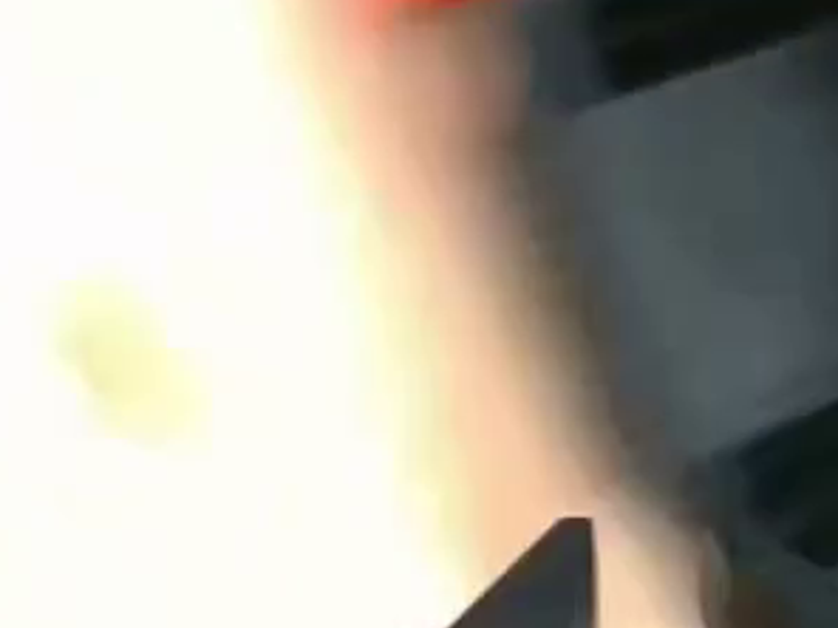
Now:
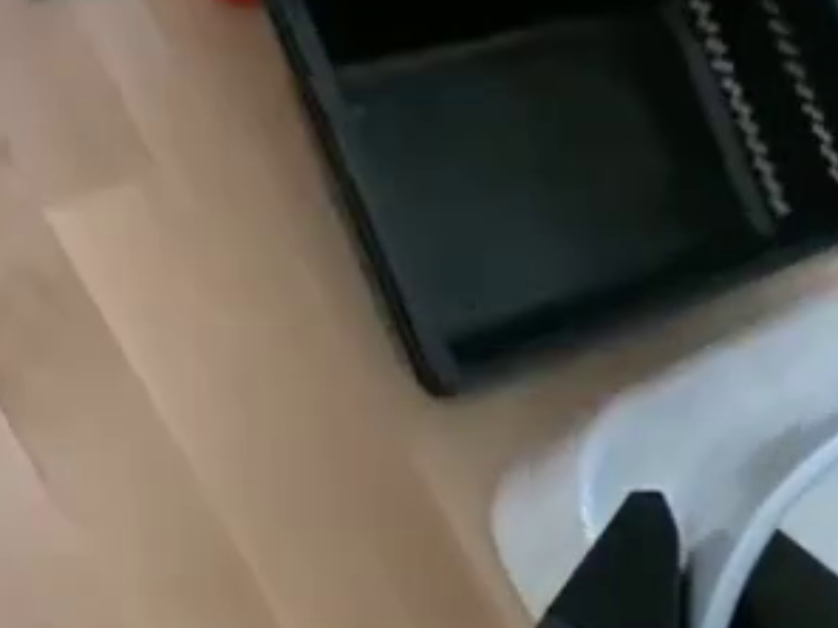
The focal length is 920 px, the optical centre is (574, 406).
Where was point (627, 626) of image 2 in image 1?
on the gripper
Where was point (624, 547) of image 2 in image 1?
on the gripper
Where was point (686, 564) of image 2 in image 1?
on the gripper
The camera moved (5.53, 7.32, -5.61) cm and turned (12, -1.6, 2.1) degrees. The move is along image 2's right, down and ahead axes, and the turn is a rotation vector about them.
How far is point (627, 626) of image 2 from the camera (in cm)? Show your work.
Match in image 1: it moves with the camera, so can't triangulate
Depth by eye ≈ 7.5 cm
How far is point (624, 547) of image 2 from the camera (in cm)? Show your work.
Match in image 1: it moves with the camera, so can't triangulate
Depth by eye ≈ 9.3 cm
